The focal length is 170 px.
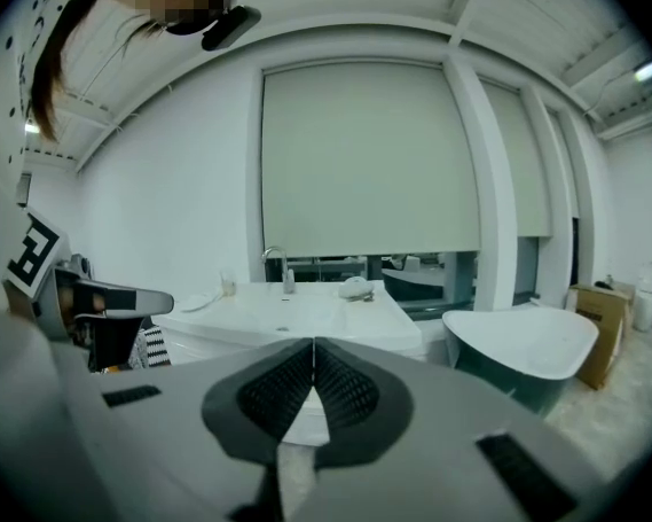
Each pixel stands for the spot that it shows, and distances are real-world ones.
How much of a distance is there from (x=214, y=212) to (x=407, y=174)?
1.288 m

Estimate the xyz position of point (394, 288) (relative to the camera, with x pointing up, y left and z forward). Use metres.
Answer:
(-0.299, -0.733, 1.787)

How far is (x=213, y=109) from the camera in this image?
2.828ft

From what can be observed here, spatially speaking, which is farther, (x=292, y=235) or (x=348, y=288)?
(x=292, y=235)

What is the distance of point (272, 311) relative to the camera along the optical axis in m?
0.746

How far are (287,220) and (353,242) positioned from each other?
46.4 cm

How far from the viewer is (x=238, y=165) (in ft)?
2.990

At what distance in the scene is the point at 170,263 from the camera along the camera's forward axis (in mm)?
1044

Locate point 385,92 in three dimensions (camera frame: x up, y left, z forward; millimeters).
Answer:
(1239, -466, 918)

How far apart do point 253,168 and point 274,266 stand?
29.41 inches

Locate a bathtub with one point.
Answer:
(520,344)

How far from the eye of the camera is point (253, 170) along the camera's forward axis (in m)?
1.006

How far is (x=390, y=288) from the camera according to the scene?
1819mm

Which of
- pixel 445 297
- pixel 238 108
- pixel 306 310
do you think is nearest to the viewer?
pixel 306 310

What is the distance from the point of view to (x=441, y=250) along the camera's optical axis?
1.056 meters

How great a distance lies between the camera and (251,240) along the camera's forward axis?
3.364 feet

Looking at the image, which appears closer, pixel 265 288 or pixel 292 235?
pixel 265 288

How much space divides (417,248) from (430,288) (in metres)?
0.817
